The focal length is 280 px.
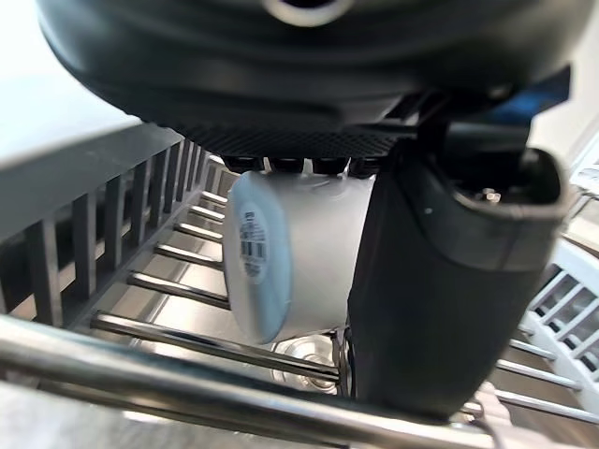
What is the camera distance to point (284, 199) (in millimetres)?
89

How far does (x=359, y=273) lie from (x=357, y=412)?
1.25 inches

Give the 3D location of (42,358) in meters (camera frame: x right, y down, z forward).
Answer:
(-0.051, 0.022, 0.052)

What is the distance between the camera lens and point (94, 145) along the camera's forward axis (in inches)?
3.81

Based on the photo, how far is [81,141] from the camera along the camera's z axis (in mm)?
91

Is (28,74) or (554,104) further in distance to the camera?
(28,74)

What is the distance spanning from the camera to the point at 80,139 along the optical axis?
0.090m

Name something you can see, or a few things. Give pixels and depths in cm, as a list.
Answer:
- cup [281, 263]: 8.8 cm

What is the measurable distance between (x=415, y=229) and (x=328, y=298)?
0.047 m

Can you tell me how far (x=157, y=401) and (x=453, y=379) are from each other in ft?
0.194

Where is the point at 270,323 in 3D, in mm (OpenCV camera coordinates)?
(-15, 29, 96)

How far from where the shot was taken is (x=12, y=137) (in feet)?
0.257

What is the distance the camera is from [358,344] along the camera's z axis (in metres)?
0.067

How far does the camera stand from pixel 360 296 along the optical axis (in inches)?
2.51

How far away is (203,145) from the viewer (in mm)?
71

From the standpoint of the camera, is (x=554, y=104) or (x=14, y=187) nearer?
(x=554, y=104)

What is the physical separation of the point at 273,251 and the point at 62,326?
0.313 ft

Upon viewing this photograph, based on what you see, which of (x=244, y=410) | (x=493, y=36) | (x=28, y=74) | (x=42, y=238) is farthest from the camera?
(x=28, y=74)
